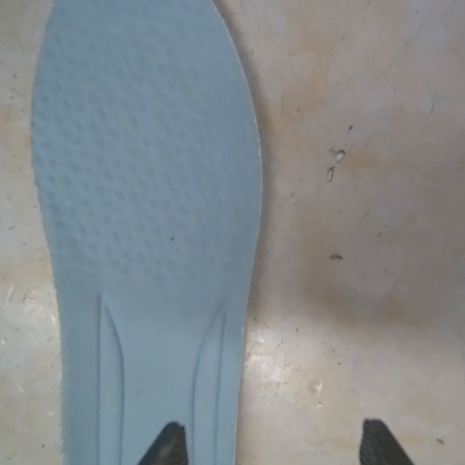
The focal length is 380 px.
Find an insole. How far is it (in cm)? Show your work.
Position in the image: (151, 145)
Opposite edges: (46, 233), (258, 233)
Size in the image = 258 - 46 = 212 px
Real size: about 8.0 cm
Distance = focal length * real size / size in the image = 380 * 8.0 / 212 = 14.3 cm
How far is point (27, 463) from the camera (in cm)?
16.0
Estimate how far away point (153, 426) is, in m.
0.151
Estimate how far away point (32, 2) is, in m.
0.136
